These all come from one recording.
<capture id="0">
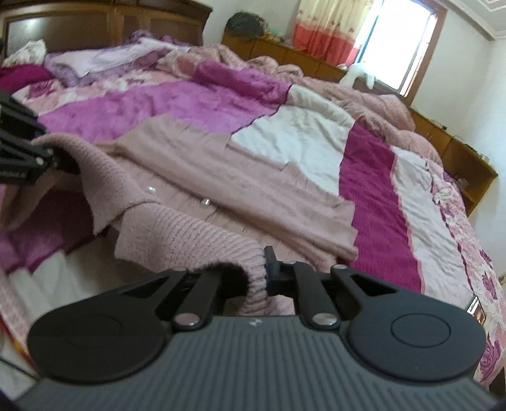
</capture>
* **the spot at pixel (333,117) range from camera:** 0.804 metres
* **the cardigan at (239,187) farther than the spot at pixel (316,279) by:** 0.263 metres
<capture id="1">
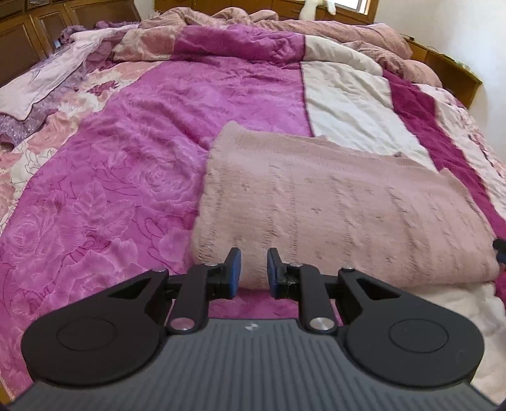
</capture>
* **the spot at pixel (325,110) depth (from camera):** 0.449 metres
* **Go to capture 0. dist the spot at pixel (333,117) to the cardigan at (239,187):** 0.616 metres
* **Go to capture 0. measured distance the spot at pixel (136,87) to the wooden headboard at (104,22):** 0.798 metres
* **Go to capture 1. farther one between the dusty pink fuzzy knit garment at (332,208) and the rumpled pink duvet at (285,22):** The rumpled pink duvet
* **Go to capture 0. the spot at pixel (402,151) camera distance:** 0.815 metres
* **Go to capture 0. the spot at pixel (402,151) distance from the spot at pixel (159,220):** 0.962 metres
